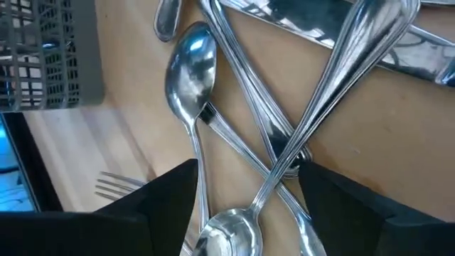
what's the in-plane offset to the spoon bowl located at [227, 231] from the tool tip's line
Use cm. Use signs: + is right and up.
-1.1, -4.7
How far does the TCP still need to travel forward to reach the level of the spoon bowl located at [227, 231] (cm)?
1.0
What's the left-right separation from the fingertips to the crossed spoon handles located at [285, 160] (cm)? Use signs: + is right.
2.0
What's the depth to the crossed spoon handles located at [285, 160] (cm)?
12.3
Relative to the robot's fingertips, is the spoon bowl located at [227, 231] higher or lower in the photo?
lower
